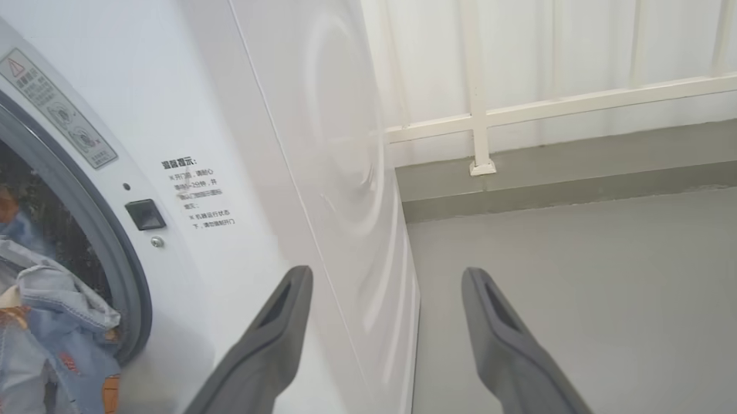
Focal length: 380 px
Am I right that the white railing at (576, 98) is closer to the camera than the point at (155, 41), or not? no
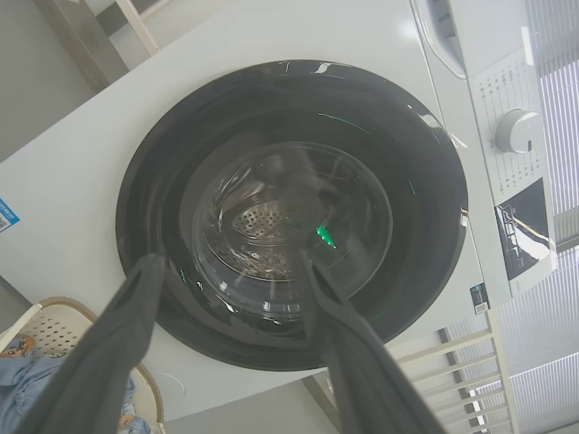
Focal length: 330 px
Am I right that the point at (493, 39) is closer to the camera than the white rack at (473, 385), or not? yes
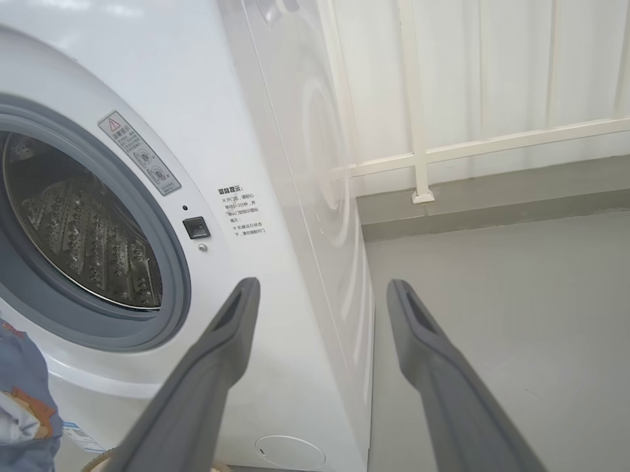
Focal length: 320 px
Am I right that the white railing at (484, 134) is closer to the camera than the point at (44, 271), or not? no
